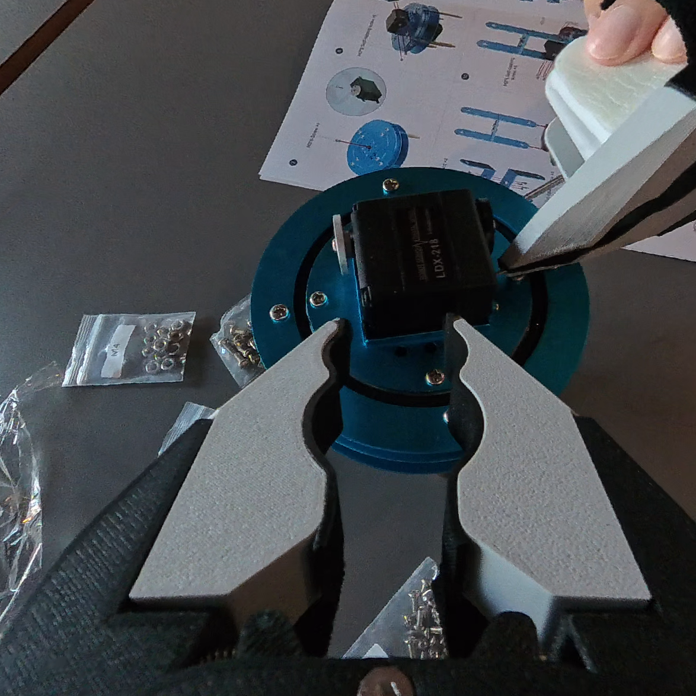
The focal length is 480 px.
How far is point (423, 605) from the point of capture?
0.609 feet

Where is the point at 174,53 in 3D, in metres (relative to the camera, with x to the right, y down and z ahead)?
(-0.124, -0.216, 0.379)

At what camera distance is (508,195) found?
18.4 cm

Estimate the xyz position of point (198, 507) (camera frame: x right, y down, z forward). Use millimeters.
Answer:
(-23, 26, 79)

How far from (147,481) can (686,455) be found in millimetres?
225

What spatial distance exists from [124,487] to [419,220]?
17.9cm

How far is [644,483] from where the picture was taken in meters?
0.074

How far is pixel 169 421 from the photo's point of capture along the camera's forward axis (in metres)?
0.241

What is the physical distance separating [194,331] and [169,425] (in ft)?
0.171

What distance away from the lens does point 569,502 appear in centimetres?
7.2

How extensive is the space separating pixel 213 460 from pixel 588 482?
0.213ft

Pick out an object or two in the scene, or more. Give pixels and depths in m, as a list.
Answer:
- dark worktop [78, 141]: 0.343 m
- black servo [420, 261]: 0.144 m

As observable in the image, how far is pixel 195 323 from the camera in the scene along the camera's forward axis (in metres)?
0.266

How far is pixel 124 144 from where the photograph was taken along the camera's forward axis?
0.337 m

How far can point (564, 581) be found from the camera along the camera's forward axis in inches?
2.39
